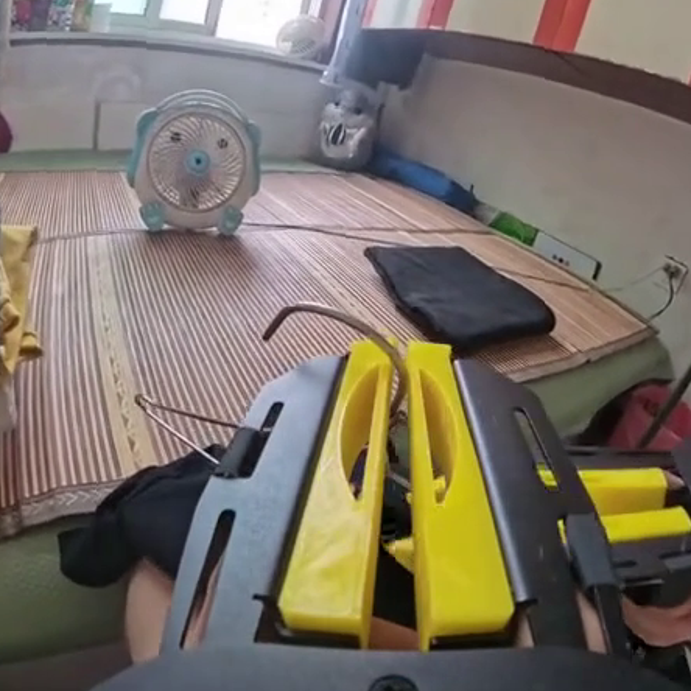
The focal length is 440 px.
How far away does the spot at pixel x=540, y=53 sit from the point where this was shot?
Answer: 111.2 cm
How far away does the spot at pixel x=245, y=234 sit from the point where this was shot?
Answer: 107.0 cm
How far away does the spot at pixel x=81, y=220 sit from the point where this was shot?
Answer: 96.8 cm
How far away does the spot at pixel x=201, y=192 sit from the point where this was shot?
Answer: 98.9 cm
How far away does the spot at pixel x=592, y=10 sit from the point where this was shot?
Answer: 86.5 cm
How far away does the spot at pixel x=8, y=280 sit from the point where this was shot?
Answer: 45.4 cm
